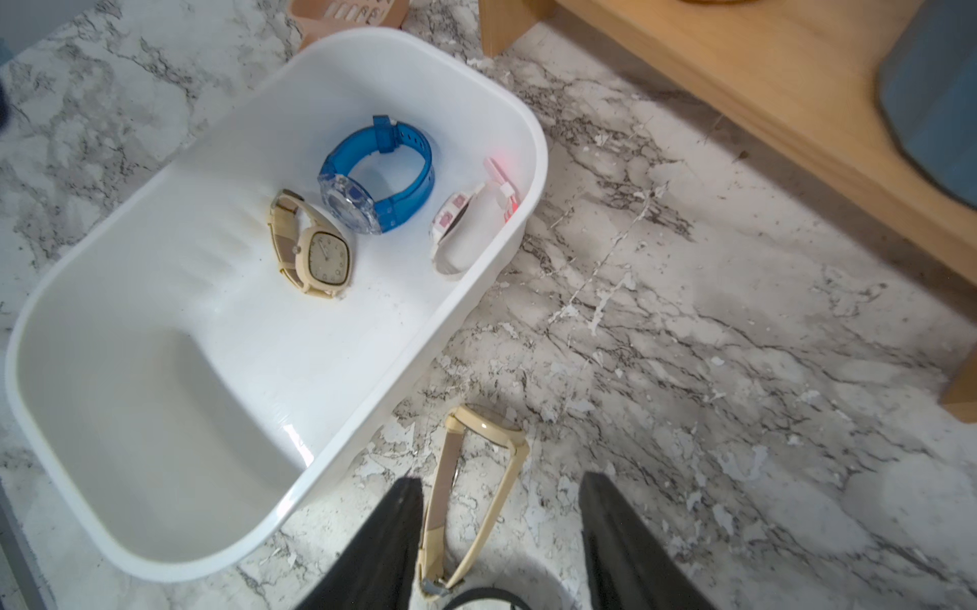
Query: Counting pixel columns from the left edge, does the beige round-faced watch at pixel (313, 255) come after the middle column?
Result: no
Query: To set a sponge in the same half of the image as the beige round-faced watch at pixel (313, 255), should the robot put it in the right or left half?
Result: left
